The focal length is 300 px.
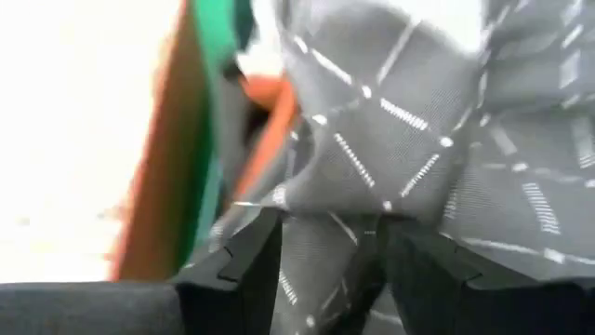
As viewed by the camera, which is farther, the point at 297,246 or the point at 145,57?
the point at 145,57

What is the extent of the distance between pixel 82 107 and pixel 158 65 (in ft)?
0.151

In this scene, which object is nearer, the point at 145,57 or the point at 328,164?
the point at 328,164

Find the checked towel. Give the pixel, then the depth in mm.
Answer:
(331, 214), 106 mm

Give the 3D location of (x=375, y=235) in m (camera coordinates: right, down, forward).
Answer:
(0.026, 0.023, 0.105)

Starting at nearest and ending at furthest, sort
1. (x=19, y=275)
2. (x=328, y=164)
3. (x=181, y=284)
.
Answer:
(x=181, y=284)
(x=328, y=164)
(x=19, y=275)

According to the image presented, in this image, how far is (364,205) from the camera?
10.2 centimetres

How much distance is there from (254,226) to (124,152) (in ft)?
0.344

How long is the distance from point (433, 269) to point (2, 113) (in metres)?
0.228

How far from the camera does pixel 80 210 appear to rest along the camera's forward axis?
0.144m

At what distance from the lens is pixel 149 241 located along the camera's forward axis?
0.484ft

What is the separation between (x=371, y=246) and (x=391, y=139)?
39mm

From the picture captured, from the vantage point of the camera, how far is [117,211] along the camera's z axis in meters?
0.145

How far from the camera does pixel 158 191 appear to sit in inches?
6.13

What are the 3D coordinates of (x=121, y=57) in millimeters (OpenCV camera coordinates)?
(-101, -64, 168)

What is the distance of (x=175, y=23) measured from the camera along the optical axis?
16.5cm

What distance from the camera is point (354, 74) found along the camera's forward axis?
0.107 meters

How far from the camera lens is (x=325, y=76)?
0.360ft
